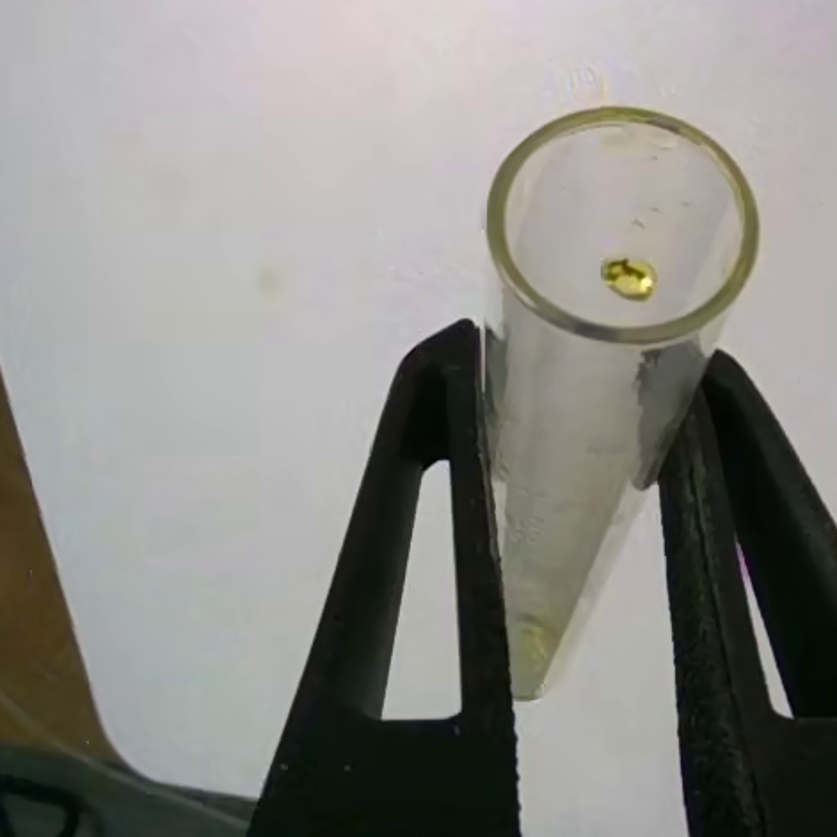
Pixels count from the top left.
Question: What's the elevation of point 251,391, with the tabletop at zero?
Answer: 0.0 centimeters

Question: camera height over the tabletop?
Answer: 33.2 centimeters

